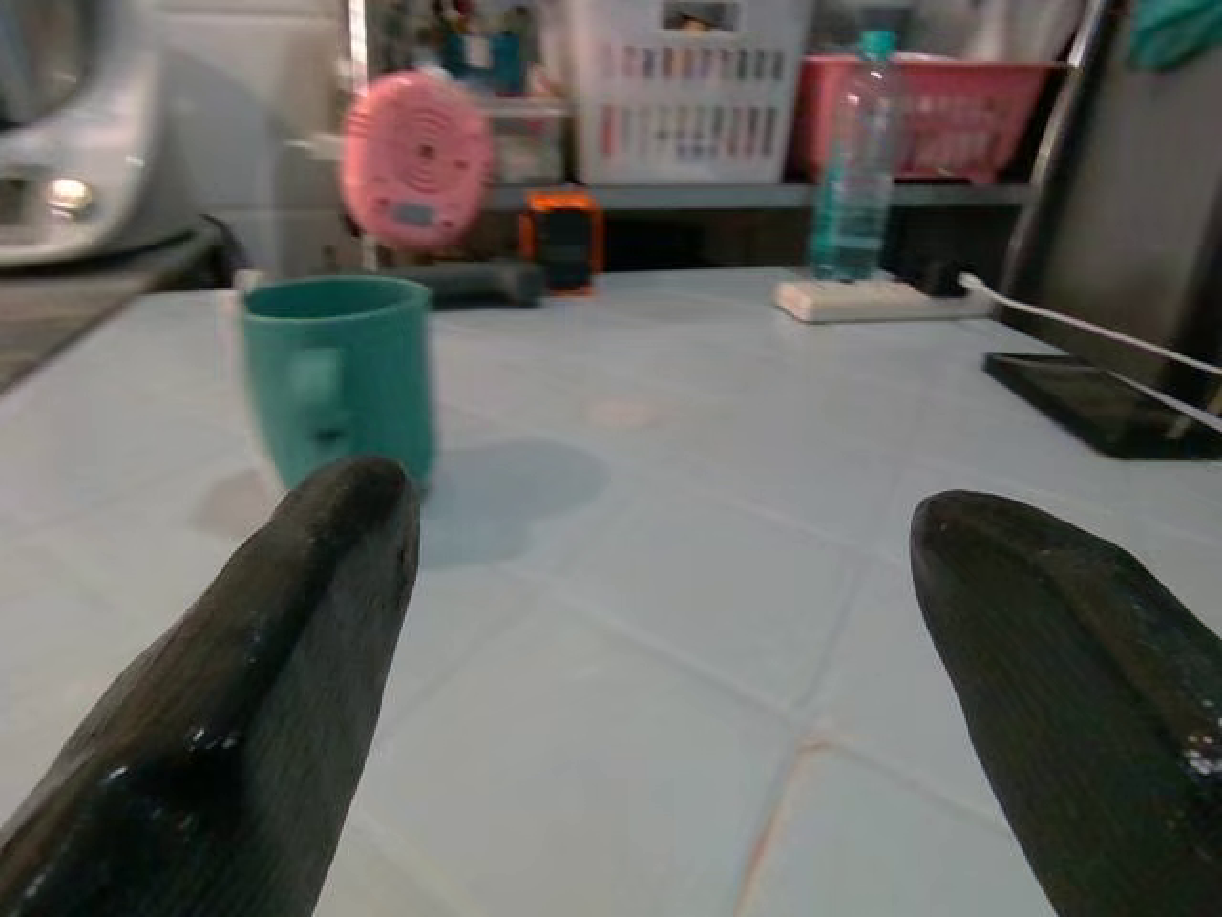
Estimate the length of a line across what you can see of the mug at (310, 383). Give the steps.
Physical size ≈ 7.6 cm
Opposite edges: (245, 383), (432, 383)
Size in the image = 432 - 245 = 187 px
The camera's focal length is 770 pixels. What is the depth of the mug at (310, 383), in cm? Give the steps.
Distance = focal length · physical size / size in the image = 770 · 7.6 / 187 = 31.3 cm
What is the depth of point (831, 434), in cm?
44.3
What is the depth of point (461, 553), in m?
0.33
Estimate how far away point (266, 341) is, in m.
0.30
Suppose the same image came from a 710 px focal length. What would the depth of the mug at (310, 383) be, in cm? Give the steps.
Distance = focal length · physical size / size in the image = 710 · 7.6 / 187 = 28.9 cm
